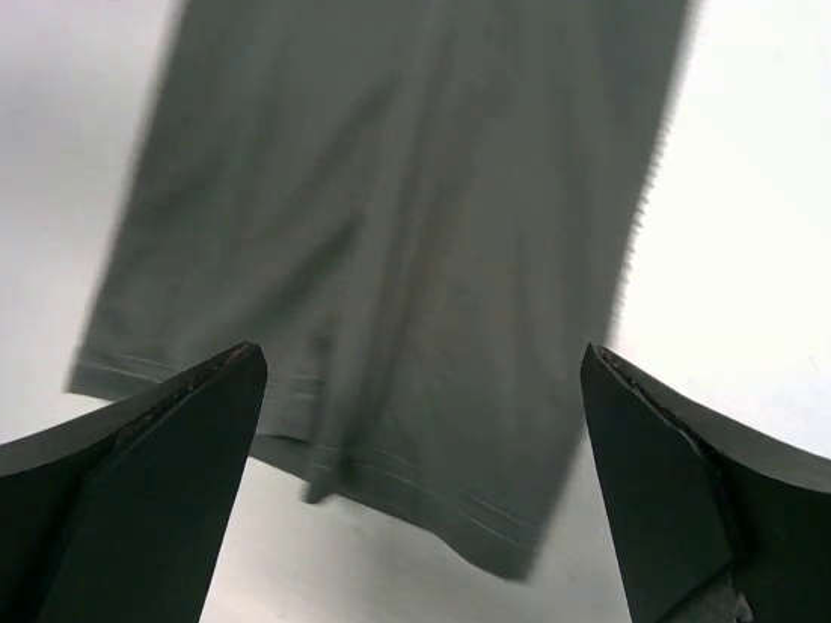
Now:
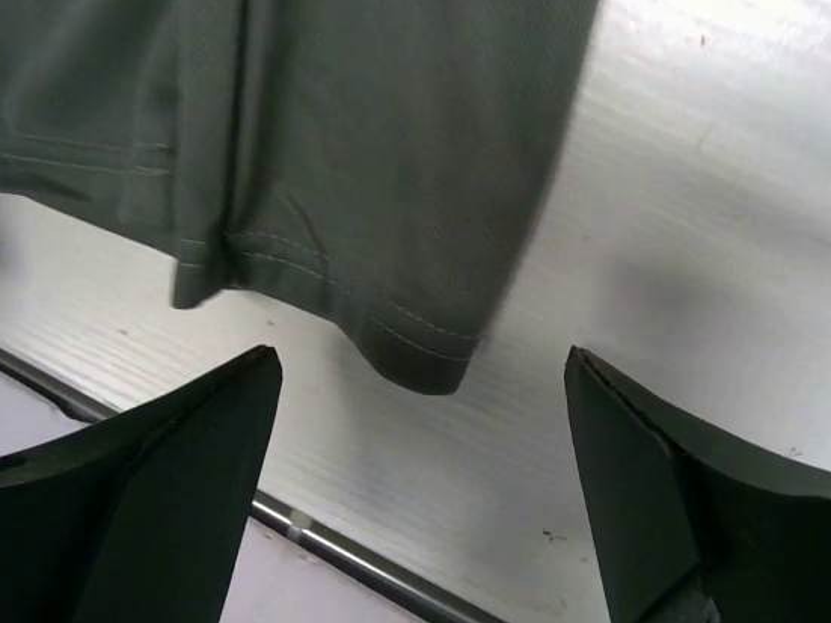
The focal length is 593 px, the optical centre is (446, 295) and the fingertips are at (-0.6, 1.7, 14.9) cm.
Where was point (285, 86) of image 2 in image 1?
[407, 344]
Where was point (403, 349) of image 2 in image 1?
[476, 530]
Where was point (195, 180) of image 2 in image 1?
[336, 400]
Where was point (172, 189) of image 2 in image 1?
[318, 410]
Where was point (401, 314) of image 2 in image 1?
[476, 503]
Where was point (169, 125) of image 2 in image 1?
[321, 365]
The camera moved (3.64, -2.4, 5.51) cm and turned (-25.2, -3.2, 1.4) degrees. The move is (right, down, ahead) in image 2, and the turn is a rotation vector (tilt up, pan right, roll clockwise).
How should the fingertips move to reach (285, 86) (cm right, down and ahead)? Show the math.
Match in image 1: (407, 344)
Lens distortion: small
Without the rotation = (407, 344) rotated by (25.2, 3.2, -1.4) degrees = (437, 74)
Disparity in x = 437 - 285 = 152 px
Pixels from centre = 437 - 446 = -9 px
Depth = (focal length * move right - pixels from centre * move ahead) / disparity = (593 * 3.64 - (-9) * 5.51) / 152 = (2158.52 - (-49.59)) / 152 = 2208.11 / 152 = 14.5 cm
Right of the camera = (x - centre x) * depth / focal length = (285 - 446) * 14.5 / 593 = -3.9 cm
Down from the camera = (y - centre y) * depth / focal length = (86 - 295) * 14.5 / 593 = -5.1 cm
From the fingertips = (right, down, depth) - fingertips = (-3.9, -5.1, 14.5) - (-0.6, 1.7, 14.9) = (-3.3, -6.8, -0.4) cm
Between the fingers? no
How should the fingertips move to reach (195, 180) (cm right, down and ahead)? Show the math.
Match in image 1: (336, 400)
Lens distortion: small
Without the rotation = (336, 400) rotated by (25.2, 3.2, -1.4) degrees = (368, 137)
Disparity in x = 368 - 195 = 173 px
Pixels from centre = 368 - 446 = -78 px
Depth = (focal length * move right - pixels from centre * move ahead) / disparity = (593 * 3.64 - (-78) * 5.51) / 173 = (2158.52 - (-429.78)) / 173 = 2588.3 / 173 = 15.0 cm
Right of the camera = (x - centre x) * depth / focal length = (195 - 446) * 15.0 / 593 = -6.3 cm
Down from the camera = (y - centre y) * depth / focal length = (180 - 295) * 15.0 / 593 = -2.9 cm
From the fingertips = (right, down, depth) - fingertips = (-6.3, -2.9, 15.0) - (-0.6, 1.7, 14.9) = (-5.7, -4.6, 0.1) cm
Between the fingers? no
